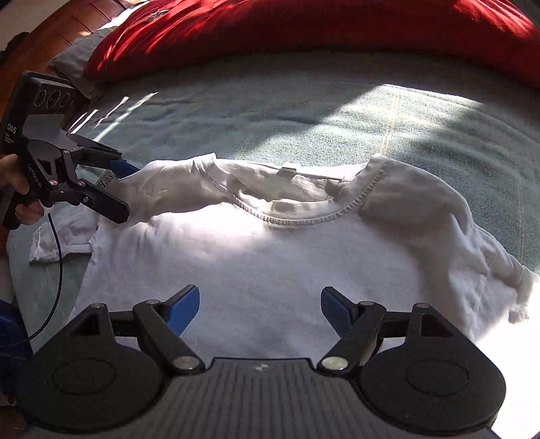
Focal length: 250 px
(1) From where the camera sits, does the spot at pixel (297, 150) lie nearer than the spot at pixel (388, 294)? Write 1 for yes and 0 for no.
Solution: 0
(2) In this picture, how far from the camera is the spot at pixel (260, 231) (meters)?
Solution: 0.232 meters
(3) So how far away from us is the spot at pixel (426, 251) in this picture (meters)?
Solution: 0.163 meters
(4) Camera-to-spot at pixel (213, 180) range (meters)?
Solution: 0.257 meters
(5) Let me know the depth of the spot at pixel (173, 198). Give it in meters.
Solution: 0.284 meters
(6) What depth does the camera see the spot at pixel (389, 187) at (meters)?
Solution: 0.193 meters
